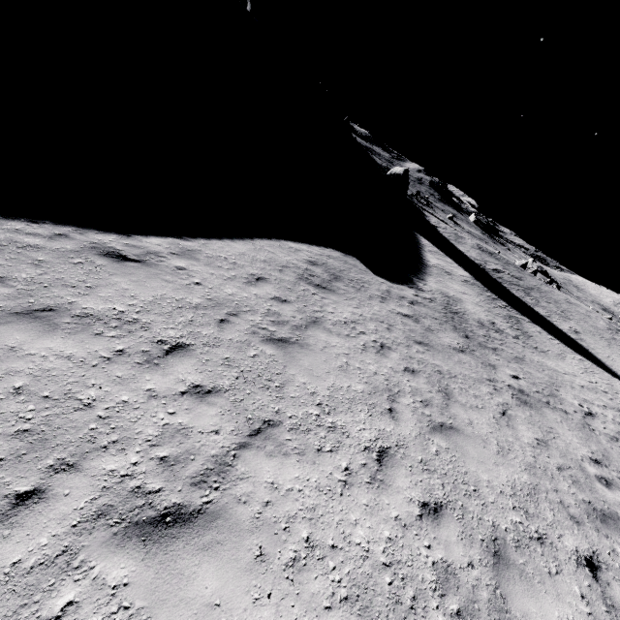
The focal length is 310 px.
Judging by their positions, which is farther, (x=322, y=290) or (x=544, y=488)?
(x=322, y=290)

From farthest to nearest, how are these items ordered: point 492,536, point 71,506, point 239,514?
point 492,536
point 239,514
point 71,506

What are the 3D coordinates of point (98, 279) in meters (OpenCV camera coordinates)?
(-4.28, -0.62, 6.27)

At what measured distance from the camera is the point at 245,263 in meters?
9.75

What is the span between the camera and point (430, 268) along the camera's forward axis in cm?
2353

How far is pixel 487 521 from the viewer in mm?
5270

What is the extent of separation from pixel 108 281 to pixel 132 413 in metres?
3.31

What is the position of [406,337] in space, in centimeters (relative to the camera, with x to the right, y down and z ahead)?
(327, 94, 1053)

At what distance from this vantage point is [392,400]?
7.04m

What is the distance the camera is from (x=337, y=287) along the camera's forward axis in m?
11.5

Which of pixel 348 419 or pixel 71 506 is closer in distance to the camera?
pixel 71 506

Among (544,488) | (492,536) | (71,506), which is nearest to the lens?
(71,506)

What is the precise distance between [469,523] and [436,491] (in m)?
0.62

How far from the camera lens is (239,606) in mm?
3064

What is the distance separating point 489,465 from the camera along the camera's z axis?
661 centimetres

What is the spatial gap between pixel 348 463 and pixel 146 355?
380 cm

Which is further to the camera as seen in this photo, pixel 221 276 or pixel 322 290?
pixel 322 290

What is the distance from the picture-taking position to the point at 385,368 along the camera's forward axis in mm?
8086

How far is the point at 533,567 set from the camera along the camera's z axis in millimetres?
4898

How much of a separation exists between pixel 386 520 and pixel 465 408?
16.2 feet

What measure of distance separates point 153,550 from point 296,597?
158 centimetres

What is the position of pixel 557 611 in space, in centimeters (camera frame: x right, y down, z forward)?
(352, 430, 441)

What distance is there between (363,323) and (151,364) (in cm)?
649
